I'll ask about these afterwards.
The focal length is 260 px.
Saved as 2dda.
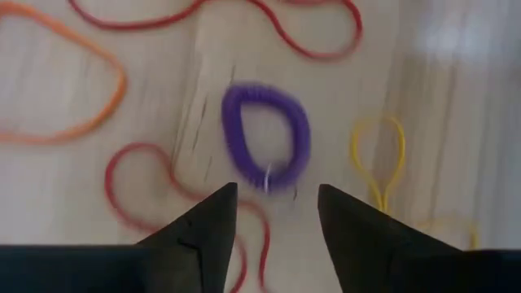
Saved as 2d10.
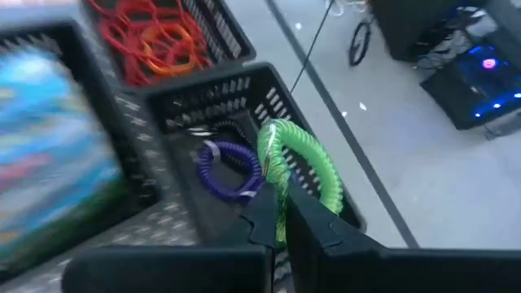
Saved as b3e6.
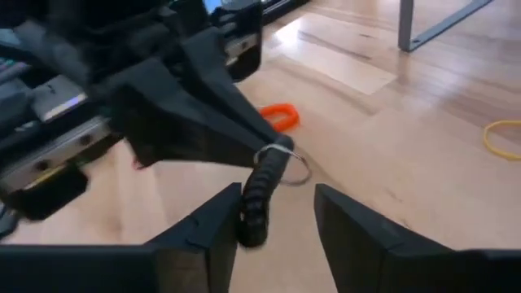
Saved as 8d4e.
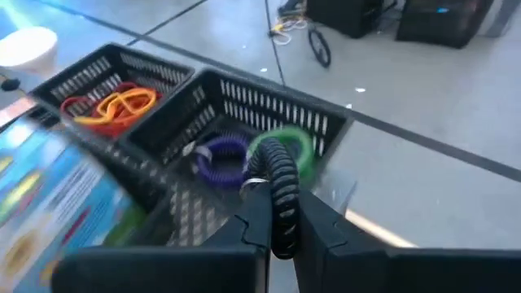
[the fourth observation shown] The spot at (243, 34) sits 229 cm from the camera.
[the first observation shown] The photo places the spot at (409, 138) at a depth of 16 cm.
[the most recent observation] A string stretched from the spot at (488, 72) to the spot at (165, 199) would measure 219 cm.
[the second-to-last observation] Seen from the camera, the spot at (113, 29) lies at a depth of 13 cm.
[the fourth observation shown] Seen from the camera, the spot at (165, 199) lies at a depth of 19 cm.
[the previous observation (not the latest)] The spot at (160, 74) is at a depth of 13 cm.
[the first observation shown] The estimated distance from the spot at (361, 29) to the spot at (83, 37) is 14 cm.
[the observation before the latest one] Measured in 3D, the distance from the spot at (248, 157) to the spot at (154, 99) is 5 cm.
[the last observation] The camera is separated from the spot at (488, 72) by 167 cm.
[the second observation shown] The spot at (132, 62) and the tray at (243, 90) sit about 10 cm from each other.
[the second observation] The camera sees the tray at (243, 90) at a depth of 23 cm.
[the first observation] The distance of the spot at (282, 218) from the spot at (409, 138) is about 9 cm.
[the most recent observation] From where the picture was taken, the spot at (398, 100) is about 161 cm away.
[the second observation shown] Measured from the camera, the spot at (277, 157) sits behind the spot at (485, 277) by 7 cm.
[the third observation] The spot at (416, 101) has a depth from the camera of 24 cm.
